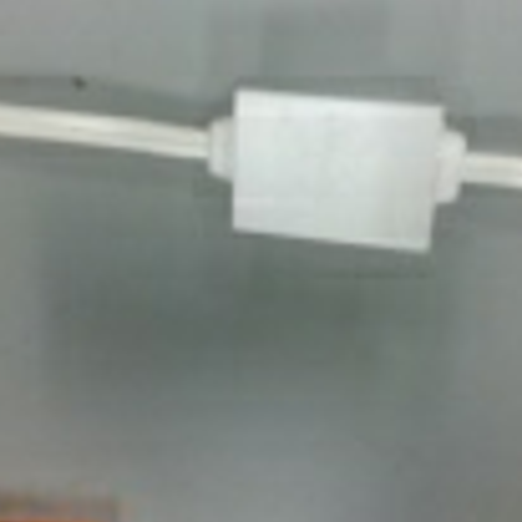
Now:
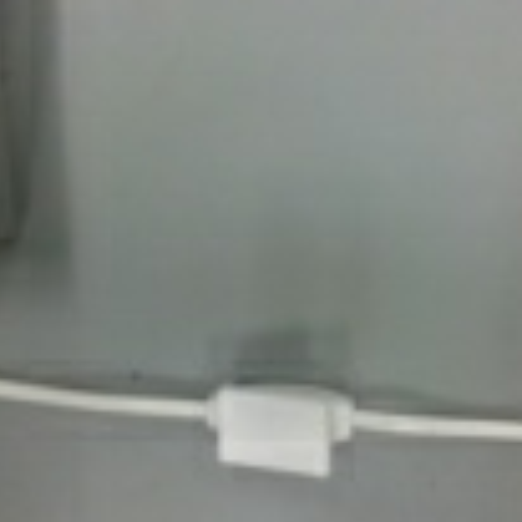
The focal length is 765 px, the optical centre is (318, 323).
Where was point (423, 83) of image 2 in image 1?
out of view
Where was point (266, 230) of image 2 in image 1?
out of view
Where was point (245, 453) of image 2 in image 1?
[281, 213]
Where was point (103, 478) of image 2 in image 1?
[24, 275]
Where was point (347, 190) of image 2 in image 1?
out of view
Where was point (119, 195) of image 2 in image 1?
out of view
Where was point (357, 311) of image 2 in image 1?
out of view
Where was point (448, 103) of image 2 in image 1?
out of view
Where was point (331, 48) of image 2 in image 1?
out of view
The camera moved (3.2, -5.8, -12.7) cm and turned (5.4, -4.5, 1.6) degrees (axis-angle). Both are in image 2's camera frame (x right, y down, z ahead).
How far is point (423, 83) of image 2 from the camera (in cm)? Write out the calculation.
In image 1: out of view, so can't triangulate
Estimated depth ≈ 28.6 cm
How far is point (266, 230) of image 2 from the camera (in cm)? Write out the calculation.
In image 1: out of view, so can't triangulate
Estimated depth ≈ 30.1 cm
